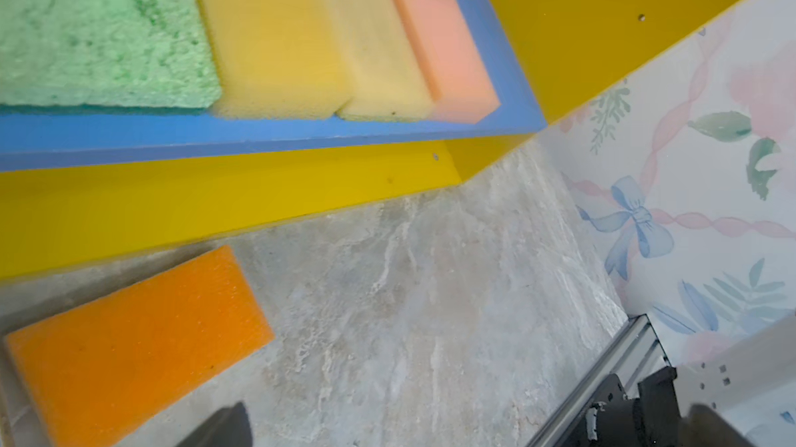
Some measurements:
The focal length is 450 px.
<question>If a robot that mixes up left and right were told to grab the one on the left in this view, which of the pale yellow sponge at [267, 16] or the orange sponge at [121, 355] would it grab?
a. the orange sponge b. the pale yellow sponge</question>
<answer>b</answer>
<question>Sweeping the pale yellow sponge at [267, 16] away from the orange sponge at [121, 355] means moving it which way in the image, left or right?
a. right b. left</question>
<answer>a</answer>
